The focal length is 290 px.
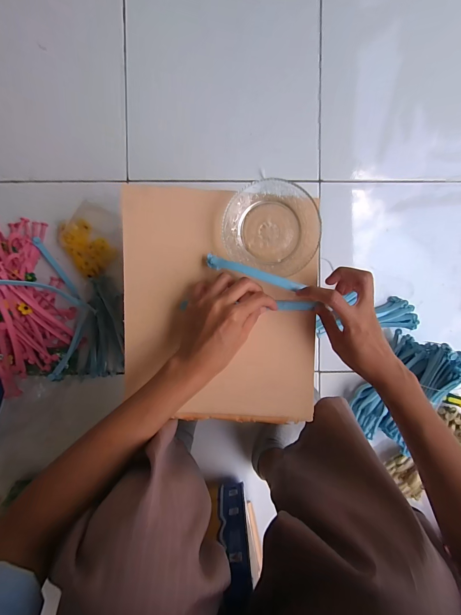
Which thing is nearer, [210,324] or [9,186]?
[210,324]

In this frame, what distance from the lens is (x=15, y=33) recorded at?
21.33 inches

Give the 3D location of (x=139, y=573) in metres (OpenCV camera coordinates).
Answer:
(-0.058, 0.171, 0.185)

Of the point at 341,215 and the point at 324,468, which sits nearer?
the point at 324,468

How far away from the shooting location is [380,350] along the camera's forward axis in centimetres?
30.6

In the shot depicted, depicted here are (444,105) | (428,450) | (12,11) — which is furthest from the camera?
(444,105)

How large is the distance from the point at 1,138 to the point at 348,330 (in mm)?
727

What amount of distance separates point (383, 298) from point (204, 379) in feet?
1.567

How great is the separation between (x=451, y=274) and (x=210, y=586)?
651 millimetres

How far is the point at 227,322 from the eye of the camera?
0.297 metres

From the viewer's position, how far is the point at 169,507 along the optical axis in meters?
0.228

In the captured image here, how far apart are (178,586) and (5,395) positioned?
20.78 inches

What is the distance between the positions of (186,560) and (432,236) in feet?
2.139

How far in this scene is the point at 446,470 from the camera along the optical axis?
27.1cm

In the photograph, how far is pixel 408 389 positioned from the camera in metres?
0.297

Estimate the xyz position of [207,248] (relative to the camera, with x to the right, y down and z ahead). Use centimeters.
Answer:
(-2.8, -7.4, 35.7)

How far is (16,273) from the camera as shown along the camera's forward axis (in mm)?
538

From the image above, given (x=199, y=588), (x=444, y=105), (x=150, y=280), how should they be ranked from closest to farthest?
(x=199, y=588), (x=150, y=280), (x=444, y=105)

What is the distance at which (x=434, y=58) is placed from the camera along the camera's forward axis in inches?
25.38

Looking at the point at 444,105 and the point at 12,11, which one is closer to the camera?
the point at 12,11

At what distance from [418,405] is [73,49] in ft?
2.697

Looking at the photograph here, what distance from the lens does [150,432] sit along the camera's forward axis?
28.8 centimetres

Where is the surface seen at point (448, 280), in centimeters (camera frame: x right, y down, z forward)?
(44.4, -5.6, 58.7)
